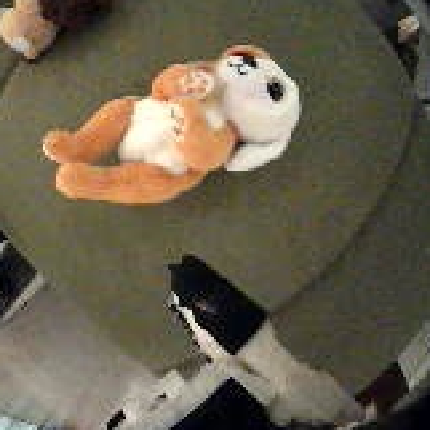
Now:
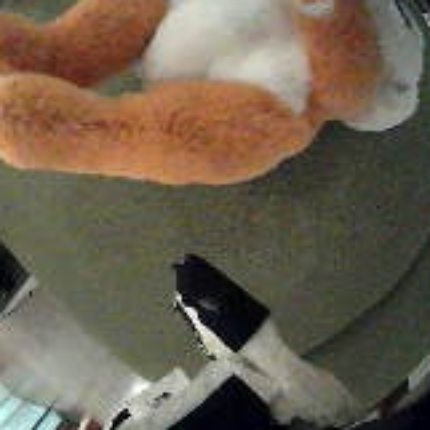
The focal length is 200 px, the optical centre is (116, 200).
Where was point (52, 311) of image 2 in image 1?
[49, 319]
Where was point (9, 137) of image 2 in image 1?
[70, 185]
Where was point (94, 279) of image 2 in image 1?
[91, 268]
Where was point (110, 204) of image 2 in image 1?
[102, 215]
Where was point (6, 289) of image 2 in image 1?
[7, 296]
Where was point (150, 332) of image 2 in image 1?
[132, 307]
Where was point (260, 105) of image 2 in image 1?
[160, 172]
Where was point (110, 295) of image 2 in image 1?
[102, 279]
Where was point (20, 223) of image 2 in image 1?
[35, 231]
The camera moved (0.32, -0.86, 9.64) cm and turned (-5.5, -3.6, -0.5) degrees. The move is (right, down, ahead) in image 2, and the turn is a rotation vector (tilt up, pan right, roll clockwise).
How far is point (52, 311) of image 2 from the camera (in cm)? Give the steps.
Same point in image 1: (49, 319)
Lens distortion: too large to triangulate
Depth ≈ 100.4 cm
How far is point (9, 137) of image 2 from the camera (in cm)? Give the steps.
Same point in image 1: (70, 185)
Lens distortion: too large to triangulate
Depth ≈ 4.7 cm
